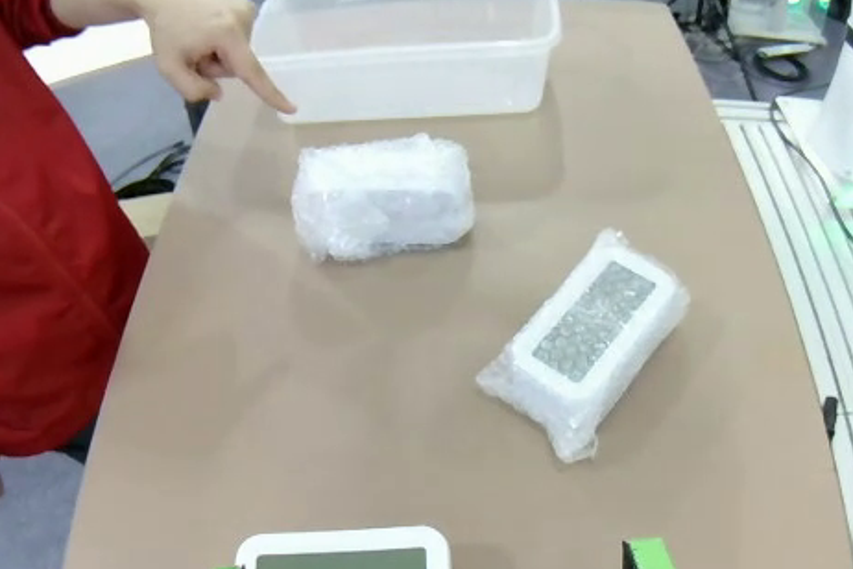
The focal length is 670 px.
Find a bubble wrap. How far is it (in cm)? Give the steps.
Location: (384, 196)
Edge pixels: (294, 209), (470, 188)
Size in pixels = √((470 - 294)² + (209 - 188)²) = 177 px
Real size ≈ 14.8 cm
Distance = focal length · real size / size in pixels = 670 · 14.8 / 177 = 56.0 cm
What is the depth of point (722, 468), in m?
0.461
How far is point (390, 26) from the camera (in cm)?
76.0
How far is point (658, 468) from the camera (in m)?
0.466
